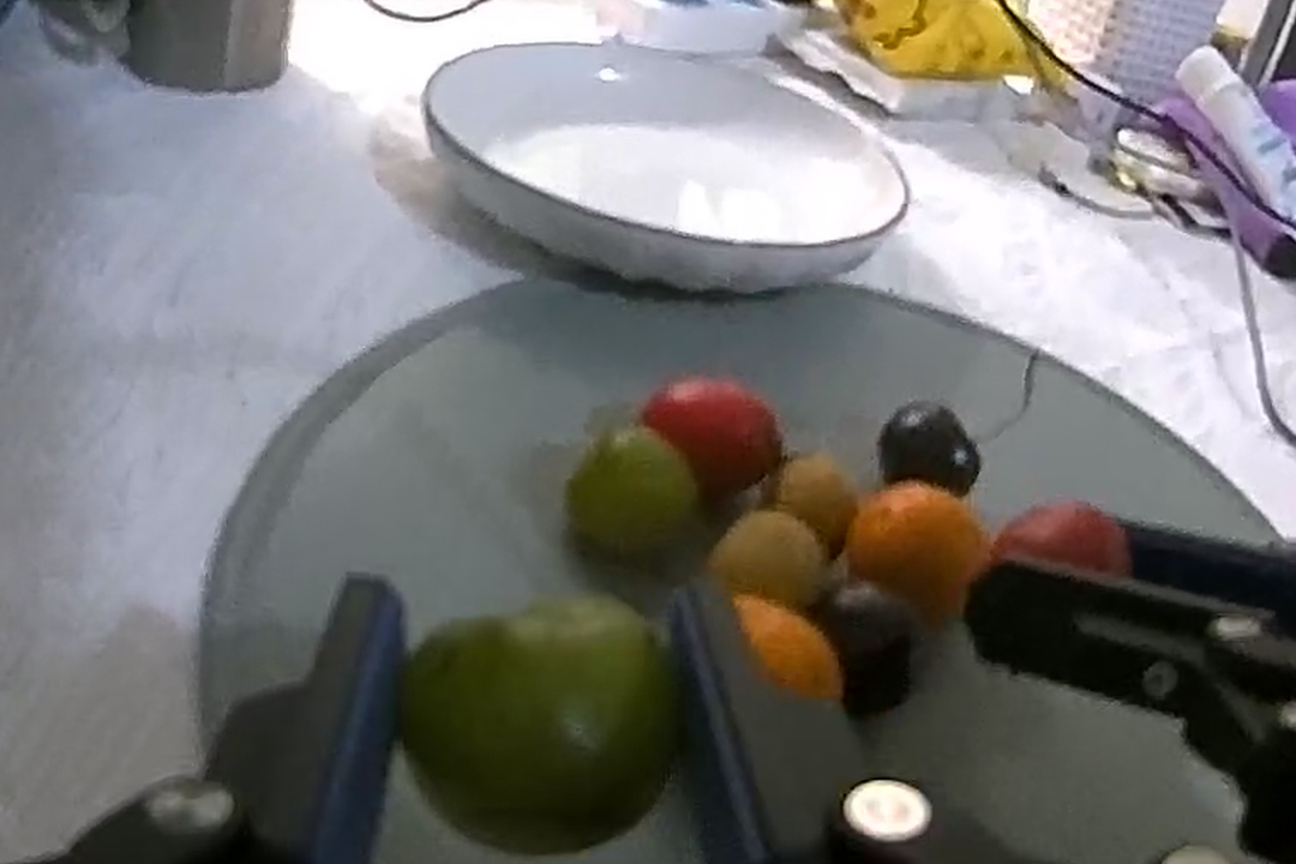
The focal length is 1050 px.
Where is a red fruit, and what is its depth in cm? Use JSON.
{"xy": [729, 439], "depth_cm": 24.1}
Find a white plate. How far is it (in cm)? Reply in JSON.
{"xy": [664, 168], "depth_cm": 39.7}
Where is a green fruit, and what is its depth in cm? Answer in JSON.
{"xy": [539, 726], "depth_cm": 10.4}
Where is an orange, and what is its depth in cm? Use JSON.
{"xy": [921, 540], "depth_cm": 21.2}
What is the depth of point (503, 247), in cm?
34.1
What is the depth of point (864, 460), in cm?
27.7
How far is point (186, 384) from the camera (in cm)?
25.6
